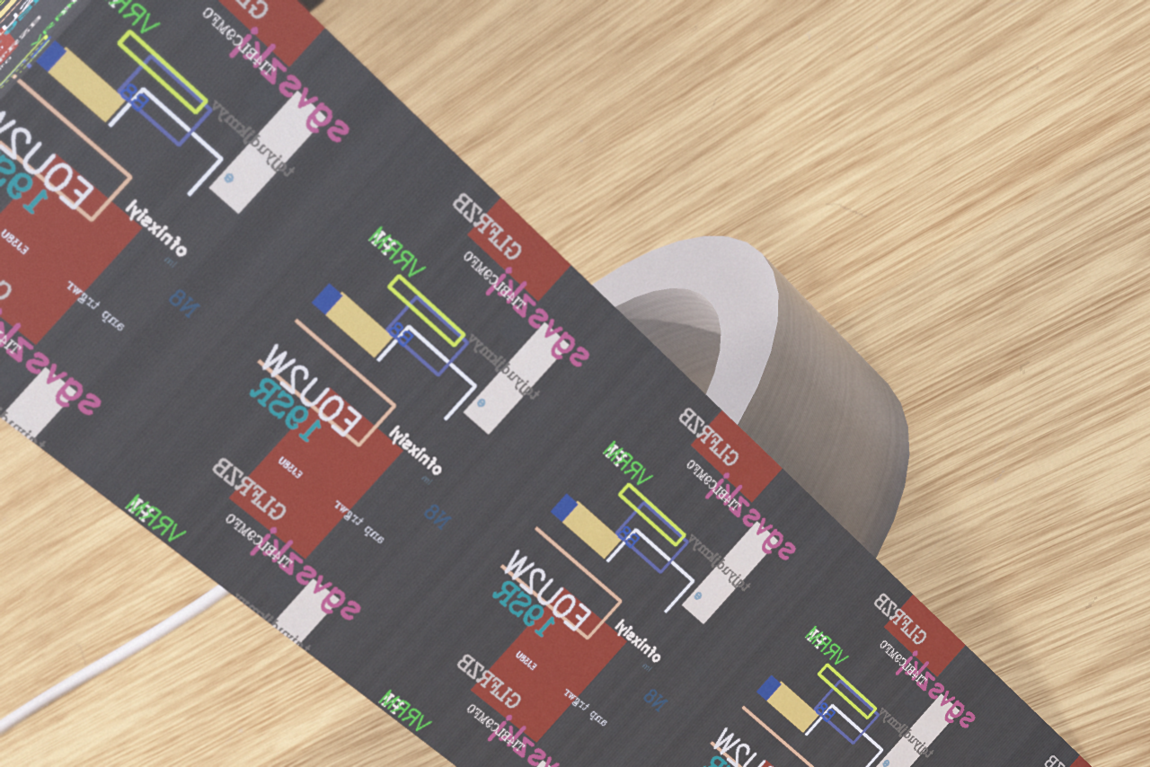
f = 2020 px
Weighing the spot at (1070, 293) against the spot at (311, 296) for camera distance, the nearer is the spot at (311, 296).
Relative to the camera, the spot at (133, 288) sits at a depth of 10.7 inches.
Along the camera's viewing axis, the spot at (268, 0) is 10.5 inches out.
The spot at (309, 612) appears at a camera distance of 11.6 inches.
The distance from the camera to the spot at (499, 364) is 11.5 inches.
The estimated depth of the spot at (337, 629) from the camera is 11.6 inches.
